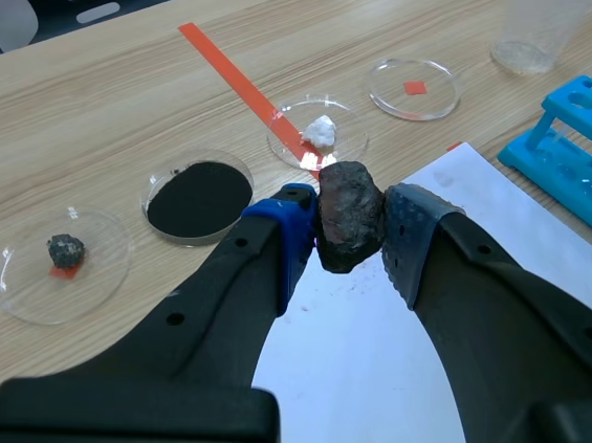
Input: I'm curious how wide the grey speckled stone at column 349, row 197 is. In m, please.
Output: Close to 0.022 meters.
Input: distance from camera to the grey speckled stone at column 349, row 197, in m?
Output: That's 0.135 meters.
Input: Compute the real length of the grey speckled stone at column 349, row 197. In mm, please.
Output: close to 36 millimeters
